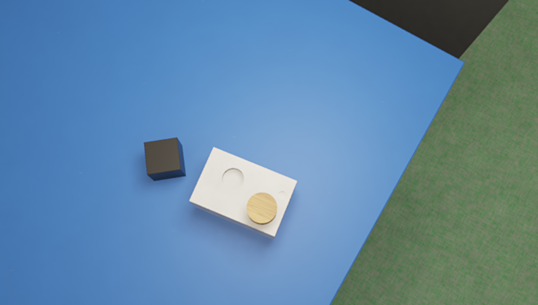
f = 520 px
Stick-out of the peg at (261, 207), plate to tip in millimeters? 23 mm
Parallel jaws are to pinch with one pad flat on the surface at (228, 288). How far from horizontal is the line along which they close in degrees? 90 degrees
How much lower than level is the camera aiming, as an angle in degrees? 76 degrees
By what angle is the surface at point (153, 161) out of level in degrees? 0 degrees
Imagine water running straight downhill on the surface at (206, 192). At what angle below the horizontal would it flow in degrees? 0 degrees
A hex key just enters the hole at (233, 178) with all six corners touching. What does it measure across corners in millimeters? 32 mm
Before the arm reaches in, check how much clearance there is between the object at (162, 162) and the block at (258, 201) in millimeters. 34 mm
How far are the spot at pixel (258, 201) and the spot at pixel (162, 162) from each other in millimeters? 163 mm
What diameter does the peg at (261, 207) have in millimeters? 43 mm
